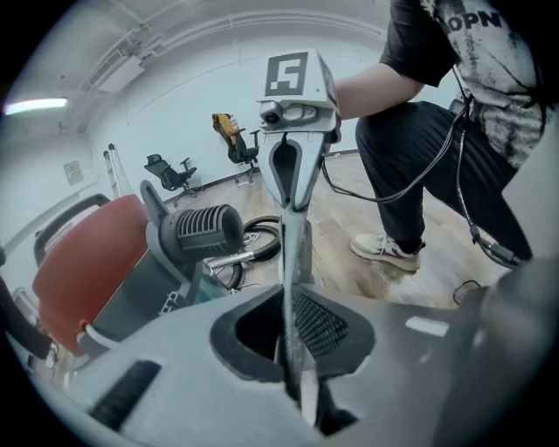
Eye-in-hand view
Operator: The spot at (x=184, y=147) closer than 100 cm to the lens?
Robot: No.
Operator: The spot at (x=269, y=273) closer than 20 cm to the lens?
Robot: No.
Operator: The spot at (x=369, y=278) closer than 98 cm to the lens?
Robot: Yes.
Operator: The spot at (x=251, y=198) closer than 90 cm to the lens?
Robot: No.
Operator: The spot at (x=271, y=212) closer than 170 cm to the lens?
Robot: Yes.
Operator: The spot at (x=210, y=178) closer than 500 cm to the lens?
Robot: Yes.
